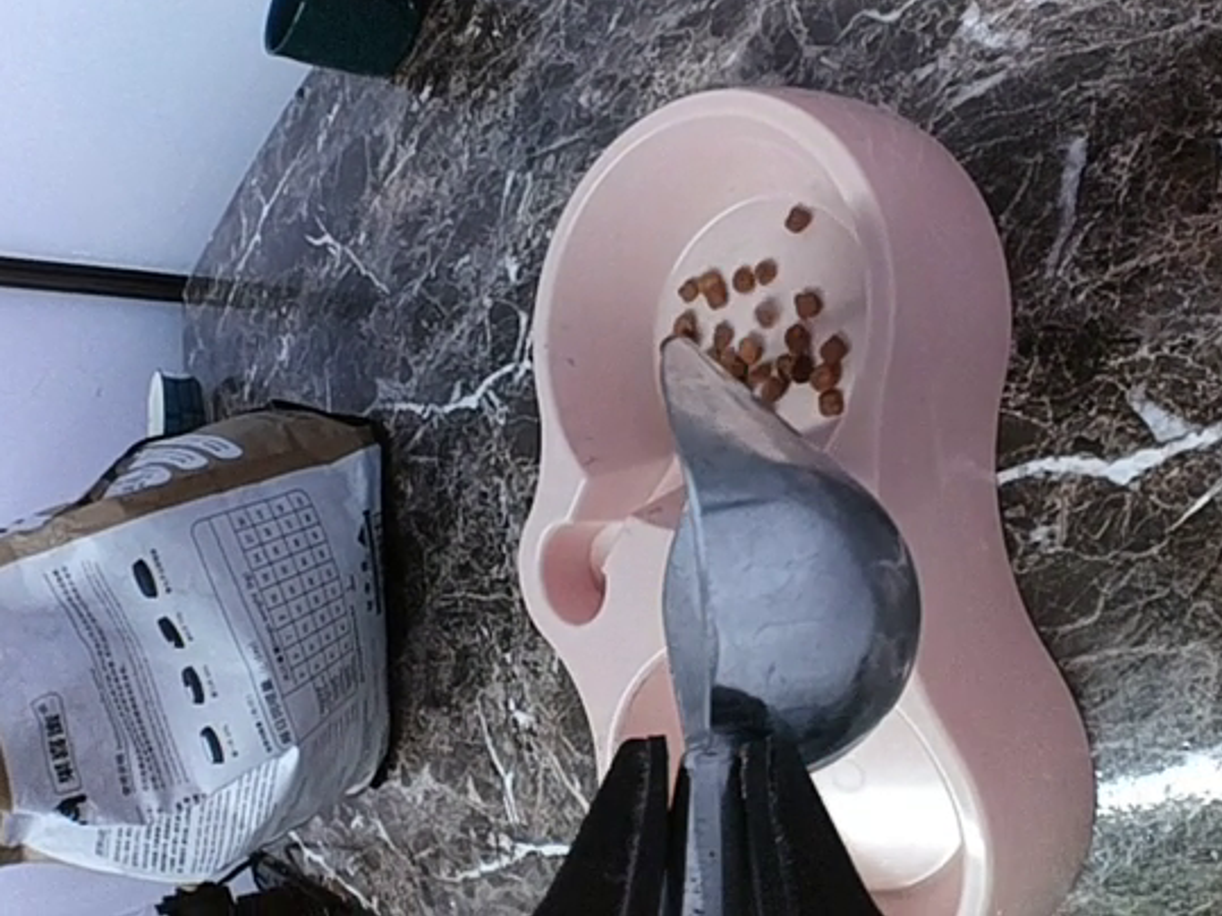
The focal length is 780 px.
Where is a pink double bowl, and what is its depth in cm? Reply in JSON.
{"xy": [960, 806], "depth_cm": 15.7}
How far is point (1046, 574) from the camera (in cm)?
19.8
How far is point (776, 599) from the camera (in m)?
0.096
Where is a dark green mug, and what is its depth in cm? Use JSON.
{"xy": [350, 5], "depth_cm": 40.8}
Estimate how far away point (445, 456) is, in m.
0.395
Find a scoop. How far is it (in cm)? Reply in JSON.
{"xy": [794, 601], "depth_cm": 9.7}
